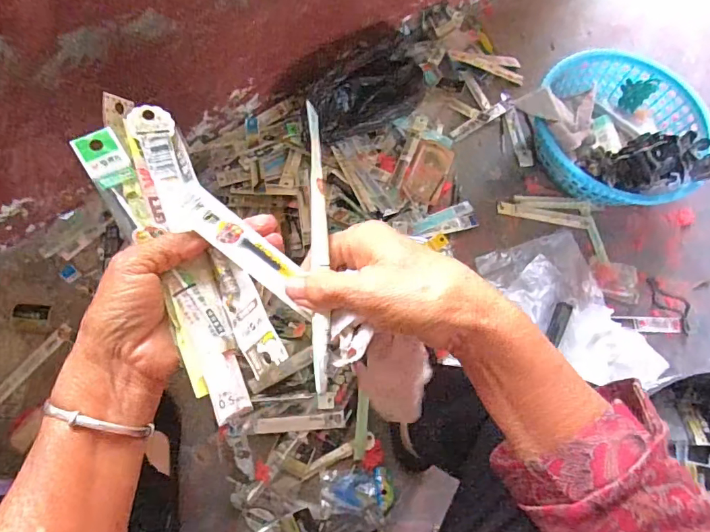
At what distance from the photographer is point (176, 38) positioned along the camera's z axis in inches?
25.69

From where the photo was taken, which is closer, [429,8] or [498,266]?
[498,266]

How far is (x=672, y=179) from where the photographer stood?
31.55 inches

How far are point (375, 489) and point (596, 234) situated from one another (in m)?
0.61

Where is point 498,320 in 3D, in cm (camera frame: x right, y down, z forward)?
(7.3, 2.8, 23.4)

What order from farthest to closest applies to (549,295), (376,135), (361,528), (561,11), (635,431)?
(561,11) → (376,135) → (549,295) → (361,528) → (635,431)

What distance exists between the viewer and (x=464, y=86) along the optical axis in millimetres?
958

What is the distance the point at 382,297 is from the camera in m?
0.23

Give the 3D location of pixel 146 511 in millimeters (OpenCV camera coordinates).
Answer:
(-276, 325, 577)

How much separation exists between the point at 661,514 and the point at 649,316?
2.267 feet

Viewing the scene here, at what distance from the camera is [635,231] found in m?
0.87

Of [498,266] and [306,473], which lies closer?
[306,473]

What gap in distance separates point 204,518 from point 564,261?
0.74m

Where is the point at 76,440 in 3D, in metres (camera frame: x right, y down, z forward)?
(-0.151, 0.094, 0.234)

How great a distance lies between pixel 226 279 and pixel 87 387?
0.10 metres

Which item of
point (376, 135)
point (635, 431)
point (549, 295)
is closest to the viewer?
point (635, 431)

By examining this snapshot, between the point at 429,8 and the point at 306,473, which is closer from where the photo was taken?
the point at 306,473

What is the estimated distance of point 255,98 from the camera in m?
0.87

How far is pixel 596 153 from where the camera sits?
2.600ft

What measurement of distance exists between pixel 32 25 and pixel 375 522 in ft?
2.69

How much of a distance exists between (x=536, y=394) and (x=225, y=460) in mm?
590

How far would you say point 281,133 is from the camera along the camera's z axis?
854 millimetres

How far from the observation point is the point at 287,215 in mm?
814
